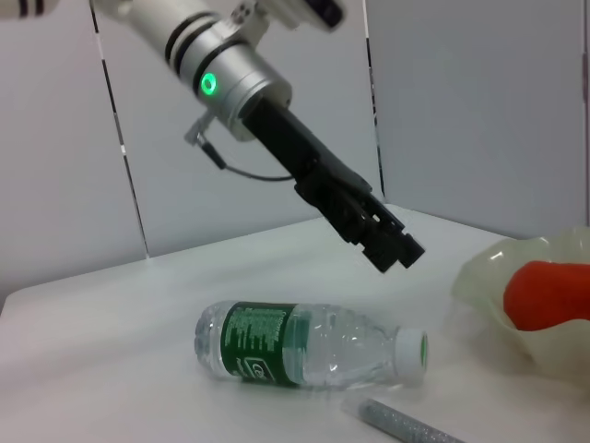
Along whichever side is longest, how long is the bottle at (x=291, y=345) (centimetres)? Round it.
About 18 cm, I think.
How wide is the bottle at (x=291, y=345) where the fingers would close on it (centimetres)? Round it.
Around 6 cm across.
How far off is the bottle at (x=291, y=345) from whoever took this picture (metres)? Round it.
It's about 0.40 m away.
